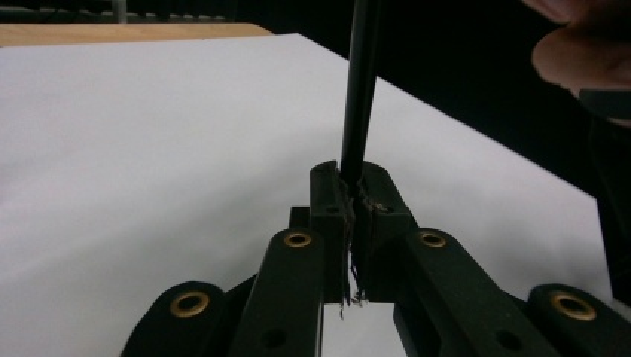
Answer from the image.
Point to a white sheet. Answer in JSON.
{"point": [148, 149]}

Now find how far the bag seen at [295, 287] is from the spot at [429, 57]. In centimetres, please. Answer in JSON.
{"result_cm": null}

